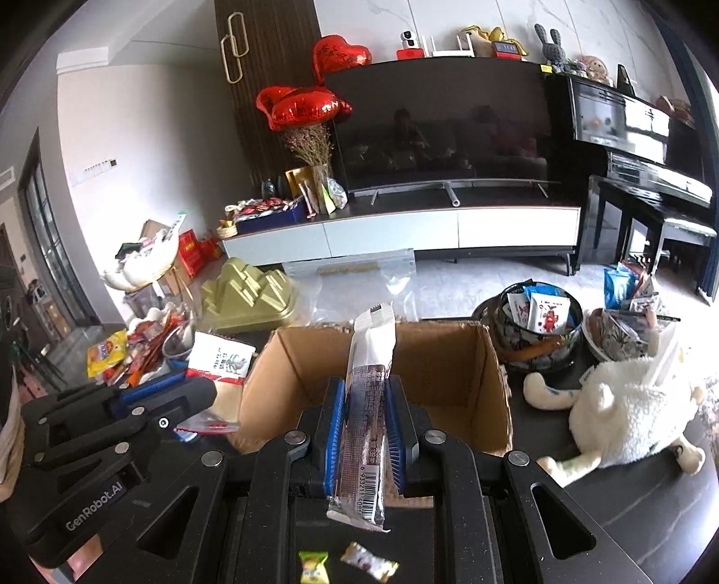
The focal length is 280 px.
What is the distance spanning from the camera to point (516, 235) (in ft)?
3.817

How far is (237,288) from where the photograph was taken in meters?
0.432

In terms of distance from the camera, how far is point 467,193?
130.5 cm

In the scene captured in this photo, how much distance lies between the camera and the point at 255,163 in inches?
61.38

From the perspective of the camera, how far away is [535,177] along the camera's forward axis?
1.234m

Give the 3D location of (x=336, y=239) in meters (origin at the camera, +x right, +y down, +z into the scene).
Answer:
(-0.115, -0.261, 1.351)

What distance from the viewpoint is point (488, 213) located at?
113.4 cm

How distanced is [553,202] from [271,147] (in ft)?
5.250

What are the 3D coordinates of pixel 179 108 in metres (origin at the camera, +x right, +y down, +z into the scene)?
(-1.856, -1.935, 1.941)

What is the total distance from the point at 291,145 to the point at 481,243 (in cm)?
109.6

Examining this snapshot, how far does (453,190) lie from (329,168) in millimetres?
678

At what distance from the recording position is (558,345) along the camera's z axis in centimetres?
30.6

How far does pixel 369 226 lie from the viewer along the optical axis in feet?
4.220

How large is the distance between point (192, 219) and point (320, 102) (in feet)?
6.616

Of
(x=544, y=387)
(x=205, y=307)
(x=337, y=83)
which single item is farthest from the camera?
(x=337, y=83)

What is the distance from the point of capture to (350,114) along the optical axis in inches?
49.23

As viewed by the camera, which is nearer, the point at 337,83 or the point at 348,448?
the point at 348,448

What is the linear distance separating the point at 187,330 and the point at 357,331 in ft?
1.398

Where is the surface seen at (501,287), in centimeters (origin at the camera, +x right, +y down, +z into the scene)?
(69.0, -2.9, 122.4)

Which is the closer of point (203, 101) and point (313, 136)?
point (313, 136)

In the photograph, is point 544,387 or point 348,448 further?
point 544,387

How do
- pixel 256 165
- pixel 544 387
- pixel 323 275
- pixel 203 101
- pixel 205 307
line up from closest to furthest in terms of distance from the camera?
1. pixel 544 387
2. pixel 323 275
3. pixel 205 307
4. pixel 256 165
5. pixel 203 101

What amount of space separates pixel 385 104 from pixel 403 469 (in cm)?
152.6
